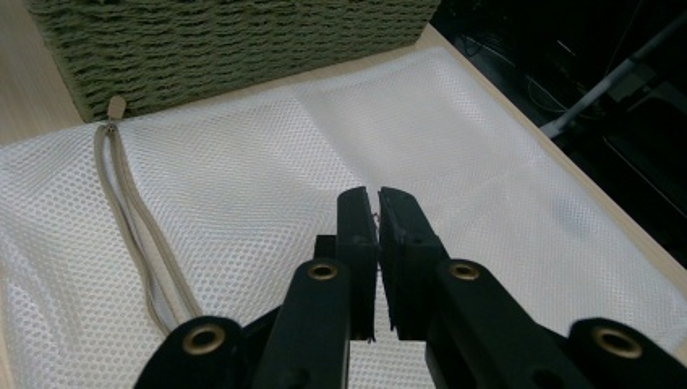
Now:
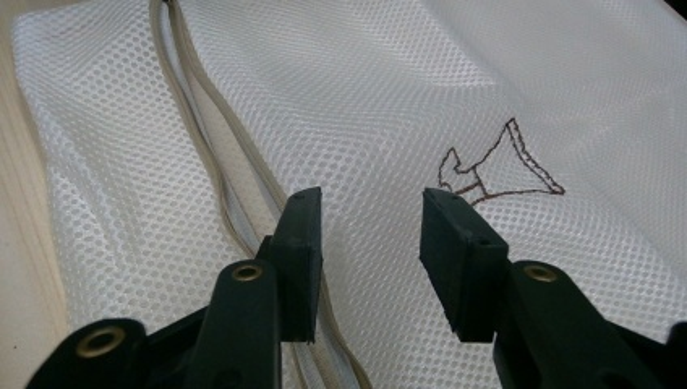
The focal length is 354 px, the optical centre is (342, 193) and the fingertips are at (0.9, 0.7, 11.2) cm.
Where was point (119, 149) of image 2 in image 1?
[64, 259]
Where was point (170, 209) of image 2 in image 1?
[106, 304]
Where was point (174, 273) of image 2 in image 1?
[106, 355]
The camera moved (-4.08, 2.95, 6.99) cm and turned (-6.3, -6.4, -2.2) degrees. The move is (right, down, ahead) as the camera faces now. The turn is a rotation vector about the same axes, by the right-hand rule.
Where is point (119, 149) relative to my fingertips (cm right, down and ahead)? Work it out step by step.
Match in image 1: (64, 259)
Lens distortion: small
Without the rotation = (64, 259) rotated by (6.3, 6.4, 2.2) degrees = (124, 207)
Disparity in y = 207 - 149 = 58 px
Pixels from centre = 207 - 193 = 14 px
Depth = (focal length * move down - pixels from centre * move ahead) / disparity = (354 * 2.95 - 14 * 6.99) / 58 = (1044.3 - 97.86) / 58 = 946.44 / 58 = 16.3 cm
Right of the camera ≈ -10.5 cm
Down from the camera ≈ -2.0 cm
Offset = (right, down, depth) - fingertips = (-10.5, -2.0, 16.3) - (0.9, 0.7, 11.2) = (-11.4, -2.7, 5.1) cm
Would the fingertips close on that exact spot? no
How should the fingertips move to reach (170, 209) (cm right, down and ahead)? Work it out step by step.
Match in image 1: (106, 304)
Lens distortion: small
Without the rotation = (106, 304) rotated by (6.3, 6.4, 2.2) degrees = (161, 249)
Disparity in y = 249 - 209 = 40 px
Pixels from centre = 249 - 193 = 56 px
Depth = (focal length * move down - pixels from centre * move ahead) / disparity = (354 * 2.95 - 56 * 6.99) / 40 = (1044.3 - 391.44) / 40 = 652.86 / 40 = 16.3 cm
Right of the camera = (x - centre x) * depth / focal length = (170 - 342) * 16.3 / 354 = -7.9 cm
Down from the camera = (y - centre y) * depth / focal length = (209 - 193) * 16.3 / 354 = 0.7 cm
Offset = (right, down, depth) - fingertips = (-7.9, 0.7, 16.3) - (0.9, 0.7, 11.2) = (-8.8, 0.0, 5.1) cm
Would the fingertips close on that exact spot? no
